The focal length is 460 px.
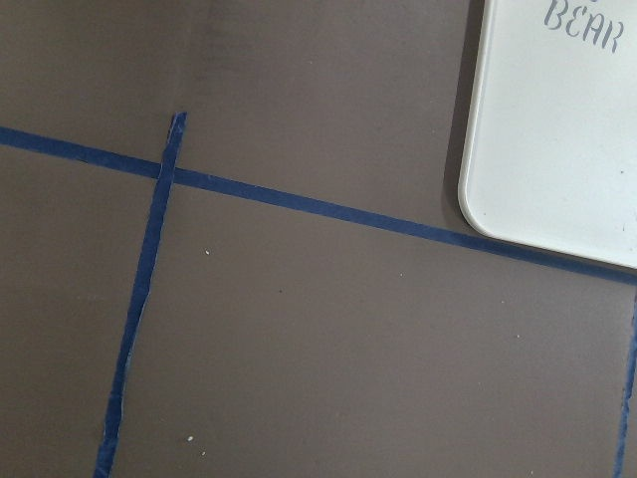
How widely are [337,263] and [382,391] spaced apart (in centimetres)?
9.6

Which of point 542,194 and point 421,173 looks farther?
point 542,194

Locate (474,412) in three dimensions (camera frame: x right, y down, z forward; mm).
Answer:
(116, 128, 346)

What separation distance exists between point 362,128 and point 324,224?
73 mm

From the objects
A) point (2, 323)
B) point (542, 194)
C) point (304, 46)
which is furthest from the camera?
point (542, 194)

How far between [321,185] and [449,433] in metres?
0.20

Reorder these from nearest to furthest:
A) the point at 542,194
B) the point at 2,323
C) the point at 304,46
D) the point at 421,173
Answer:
the point at 2,323 → the point at 304,46 → the point at 421,173 → the point at 542,194

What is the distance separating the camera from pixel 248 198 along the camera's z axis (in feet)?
0.98

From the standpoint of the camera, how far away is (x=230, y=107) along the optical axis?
0.975ft

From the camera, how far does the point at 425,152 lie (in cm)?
33.8

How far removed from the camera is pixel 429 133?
1.114ft

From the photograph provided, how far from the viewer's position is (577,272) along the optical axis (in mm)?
379

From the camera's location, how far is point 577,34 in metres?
0.38

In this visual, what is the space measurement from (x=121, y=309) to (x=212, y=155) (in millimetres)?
108

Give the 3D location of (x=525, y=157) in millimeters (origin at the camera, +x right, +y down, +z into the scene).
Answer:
(161, -66, 362)

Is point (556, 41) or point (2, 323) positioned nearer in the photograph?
point (2, 323)

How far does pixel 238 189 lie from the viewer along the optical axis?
0.976ft

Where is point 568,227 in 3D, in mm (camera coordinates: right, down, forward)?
(201, -11, 372)

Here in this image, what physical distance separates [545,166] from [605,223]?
0.248ft

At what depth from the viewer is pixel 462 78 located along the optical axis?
13.73 inches

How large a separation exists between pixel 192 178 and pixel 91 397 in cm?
14.3

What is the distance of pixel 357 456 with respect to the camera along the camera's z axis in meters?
0.32

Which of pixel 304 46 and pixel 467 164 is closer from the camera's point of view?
pixel 304 46
